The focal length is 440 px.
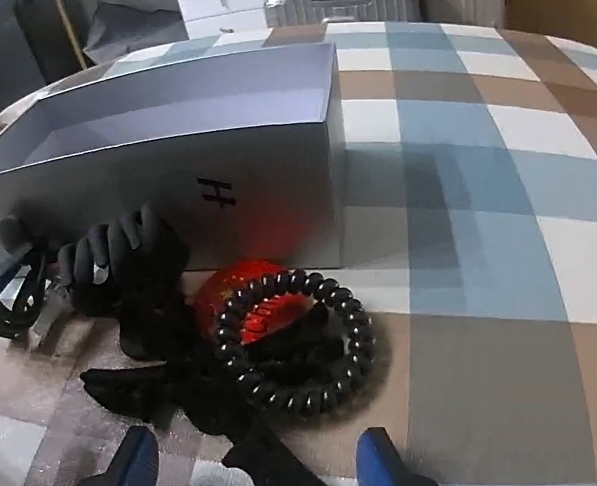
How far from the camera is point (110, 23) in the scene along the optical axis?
1.719 meters

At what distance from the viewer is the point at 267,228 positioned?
0.554 feet

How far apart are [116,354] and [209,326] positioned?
4.2 cm

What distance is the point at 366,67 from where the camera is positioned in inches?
13.80

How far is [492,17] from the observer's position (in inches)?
51.51

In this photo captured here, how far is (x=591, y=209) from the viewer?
192mm

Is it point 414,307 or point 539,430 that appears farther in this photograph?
point 414,307

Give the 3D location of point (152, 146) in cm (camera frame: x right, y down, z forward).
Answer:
(-5.0, -3.5, 14.8)

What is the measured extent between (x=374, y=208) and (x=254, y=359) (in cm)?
10.1

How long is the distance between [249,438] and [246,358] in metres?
0.025

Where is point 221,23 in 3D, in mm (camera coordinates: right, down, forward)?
(-269, -845, 1523)

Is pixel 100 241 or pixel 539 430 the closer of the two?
pixel 539 430

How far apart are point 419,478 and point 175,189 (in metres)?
0.127

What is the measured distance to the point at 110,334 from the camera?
0.167 meters

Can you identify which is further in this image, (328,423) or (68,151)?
(68,151)

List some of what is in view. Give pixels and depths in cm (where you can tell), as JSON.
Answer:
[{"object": "black bow clip", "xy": [283, 479], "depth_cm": 10.8}, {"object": "spiral hair tie", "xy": [306, 355]}]

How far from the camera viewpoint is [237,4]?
147.0 centimetres

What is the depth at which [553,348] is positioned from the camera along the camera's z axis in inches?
5.43
